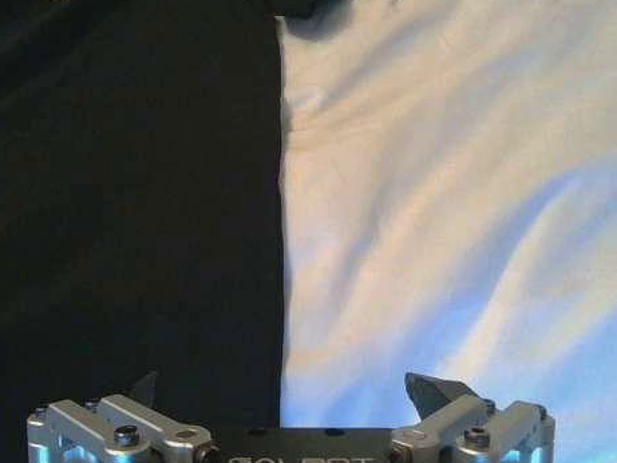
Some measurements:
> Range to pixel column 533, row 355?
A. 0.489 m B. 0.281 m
B
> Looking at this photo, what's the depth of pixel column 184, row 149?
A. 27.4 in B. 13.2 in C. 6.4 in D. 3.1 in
B
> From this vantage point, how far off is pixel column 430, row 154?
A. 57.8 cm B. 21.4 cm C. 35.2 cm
C
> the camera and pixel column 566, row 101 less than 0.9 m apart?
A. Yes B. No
A
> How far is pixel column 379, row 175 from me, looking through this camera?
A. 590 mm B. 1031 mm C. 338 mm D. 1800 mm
C
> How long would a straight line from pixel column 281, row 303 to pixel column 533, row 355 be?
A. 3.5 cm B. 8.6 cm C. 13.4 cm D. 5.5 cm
C
